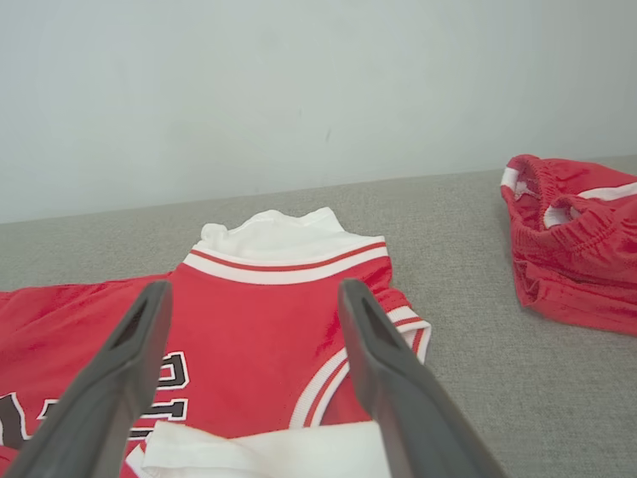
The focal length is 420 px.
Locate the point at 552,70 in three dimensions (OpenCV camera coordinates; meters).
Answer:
(0.259, -0.188, 0.497)

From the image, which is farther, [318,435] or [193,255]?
[193,255]

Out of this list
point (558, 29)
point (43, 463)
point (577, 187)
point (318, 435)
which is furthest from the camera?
point (558, 29)

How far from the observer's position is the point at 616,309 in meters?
0.241

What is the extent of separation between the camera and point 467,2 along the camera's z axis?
465 millimetres

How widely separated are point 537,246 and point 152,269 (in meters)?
0.280

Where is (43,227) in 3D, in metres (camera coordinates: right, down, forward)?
(-0.328, -0.013, 0.461)

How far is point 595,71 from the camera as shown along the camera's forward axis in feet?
1.622

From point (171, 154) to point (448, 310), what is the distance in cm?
47.2

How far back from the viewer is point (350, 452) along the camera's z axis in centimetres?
17.9

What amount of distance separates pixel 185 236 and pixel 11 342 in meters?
0.163

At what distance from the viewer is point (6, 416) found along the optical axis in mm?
235

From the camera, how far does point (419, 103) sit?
0.529 meters

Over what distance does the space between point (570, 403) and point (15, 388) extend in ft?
1.061

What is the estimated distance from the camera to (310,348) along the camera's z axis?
243mm

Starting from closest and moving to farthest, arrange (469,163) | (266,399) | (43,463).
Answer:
(43,463) → (266,399) → (469,163)

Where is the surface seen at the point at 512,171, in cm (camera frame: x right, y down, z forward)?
(14.1, -4.9, 32.8)

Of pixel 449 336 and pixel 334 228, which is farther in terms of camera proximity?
pixel 334 228

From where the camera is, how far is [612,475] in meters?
0.186

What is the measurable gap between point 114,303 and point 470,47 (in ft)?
1.500

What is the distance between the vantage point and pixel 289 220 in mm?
346

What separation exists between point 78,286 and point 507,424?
12.19 inches

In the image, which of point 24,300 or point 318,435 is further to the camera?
point 24,300
